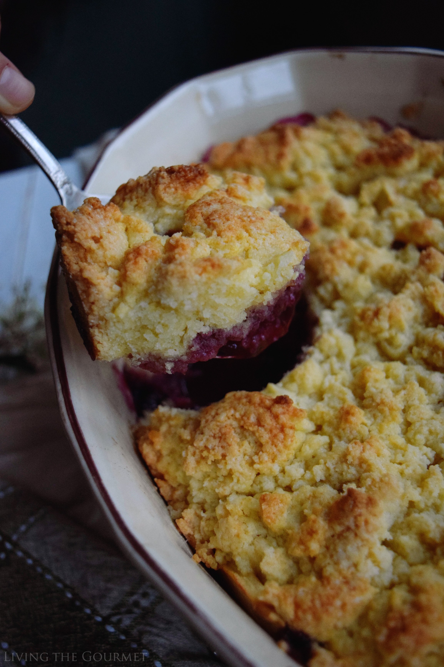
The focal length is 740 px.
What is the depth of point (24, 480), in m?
0.30
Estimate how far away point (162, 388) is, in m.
0.28
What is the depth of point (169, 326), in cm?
22.7
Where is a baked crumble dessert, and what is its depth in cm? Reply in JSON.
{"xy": [181, 269], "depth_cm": 22.0}
